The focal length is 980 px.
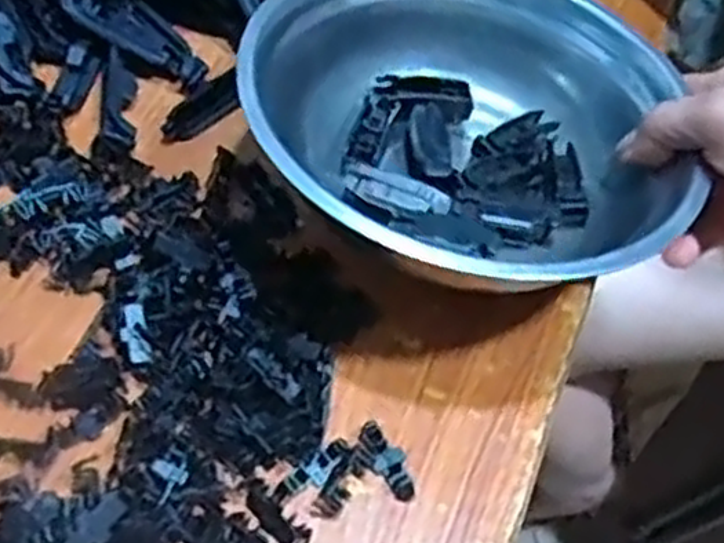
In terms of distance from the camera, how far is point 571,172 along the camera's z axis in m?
0.465

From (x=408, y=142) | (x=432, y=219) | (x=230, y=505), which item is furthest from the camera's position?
(x=408, y=142)

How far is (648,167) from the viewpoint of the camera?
0.443 m

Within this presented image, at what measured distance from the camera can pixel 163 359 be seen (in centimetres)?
40.3

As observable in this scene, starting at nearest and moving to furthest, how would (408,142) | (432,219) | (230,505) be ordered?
(230,505), (432,219), (408,142)

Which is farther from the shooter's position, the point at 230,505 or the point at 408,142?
the point at 408,142

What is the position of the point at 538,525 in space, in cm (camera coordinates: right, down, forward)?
(17.8, 25.7, 100.1)

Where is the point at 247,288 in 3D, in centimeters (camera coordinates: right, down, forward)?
(-5.0, 0.8, 42.9)

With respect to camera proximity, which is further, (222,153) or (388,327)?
(222,153)

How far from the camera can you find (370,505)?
15.32 inches

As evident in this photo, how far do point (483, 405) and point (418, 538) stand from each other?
0.066 metres

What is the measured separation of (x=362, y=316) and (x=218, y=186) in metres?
0.101

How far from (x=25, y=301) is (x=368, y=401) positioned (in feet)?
0.521

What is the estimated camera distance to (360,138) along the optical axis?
0.462 m

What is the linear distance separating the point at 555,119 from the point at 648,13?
0.140 metres

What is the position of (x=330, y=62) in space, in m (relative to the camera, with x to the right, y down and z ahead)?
(-0.016, -0.102, 0.474)

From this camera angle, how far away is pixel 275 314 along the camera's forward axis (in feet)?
1.409

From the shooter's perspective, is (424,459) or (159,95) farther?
(159,95)

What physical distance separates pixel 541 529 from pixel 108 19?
70.0 cm

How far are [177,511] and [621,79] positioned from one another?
0.948 ft

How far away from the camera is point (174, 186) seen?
46.7 centimetres

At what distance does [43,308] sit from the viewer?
16.89 inches

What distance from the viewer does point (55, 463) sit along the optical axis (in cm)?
38.8
